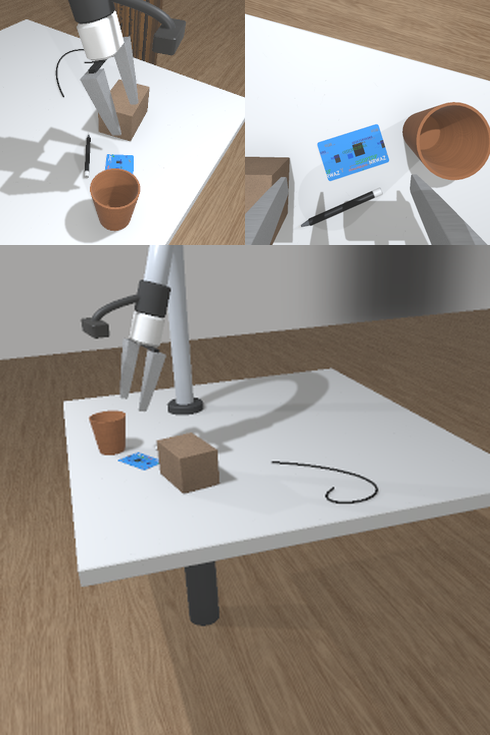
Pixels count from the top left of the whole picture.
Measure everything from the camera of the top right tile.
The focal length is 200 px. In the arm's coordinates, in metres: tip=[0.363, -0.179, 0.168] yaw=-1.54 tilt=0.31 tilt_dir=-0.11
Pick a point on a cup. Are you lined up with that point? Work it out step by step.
Cup: at (449, 139)
Spot straight below the gripper: (344, 147)
Gap right in the image ~ 0.131 m
Gap up in the image ~ 0.011 m
Image right, in the arm's axes = (cos(yaw), sin(yaw)) = (cos(-1.54), sin(-1.54)) = (0.031, -1.000)
Image up, in the arm's axes = (-sin(yaw), cos(yaw)) = (1.000, 0.031)
Move = gap right * image right + gap up * image up = 0.131 * (0.031, -1.000) + 0.011 * (1.000, 0.031) = (0.015, -0.131) m
New position = tip + move = (0.363, -0.179) + (0.015, -0.131) = (0.378, -0.310) m
Distance to move = sqrt(0.015**2 + (-0.131)**2) = 0.132 m
Lined up (within 0.02 m)? 0.132 >= 0.02, so no
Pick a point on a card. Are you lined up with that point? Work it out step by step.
Card: at (353, 152)
Spot straight below the gripper: (344, 147)
Gap right in the image ~ 0.012 m
Gap up in the image ~ -0.006 m
Image right, in the arm's axes = (cos(yaw), sin(yaw)) = (cos(-1.54), sin(-1.54)) = (0.031, -1.000)
Image up, in the arm's axes = (-sin(yaw), cos(yaw)) = (1.000, 0.031)
Move = gap right * image right + gap up * image up = 0.012 * (0.031, -1.000) + (-0.006) * (1.000, 0.031) = (-0.006, -0.012) m
New position = tip + move = (0.363, -0.179) + (-0.006, -0.012) = (0.357, -0.191) m
Distance to move = sqrt((-0.006)**2 + (-0.012)**2) = 0.013 m
Lined up (within 0.02 m)? 0.013 < 0.02, so yes
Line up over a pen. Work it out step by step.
Pen: at (342, 207)
Spot straight below the gripper: (344, 147)
Gap right in the image ~ -0.003 m
Gap up in the image ~ -0.076 m
Image right, in the arm's axes = (cos(yaw), sin(yaw)) = (cos(-1.54), sin(-1.54)) = (0.031, -1.000)
Image up, in the arm's axes = (-sin(yaw), cos(yaw)) = (1.000, 0.031)
Move = gap right * image right + gap up * image up = -0.003 * (0.031, -1.000) + (-0.076) * (1.000, 0.031) = (-0.076, 0.001) m
New position = tip + move = (0.363, -0.179) + (-0.076, 0.001) = (0.287, -0.178) m
Distance to move = sqrt((-0.076)**2 + 0.001**2) = 0.076 m
Lined up before moving (within 0.02 m)? 0.076 >= 0.02, so no
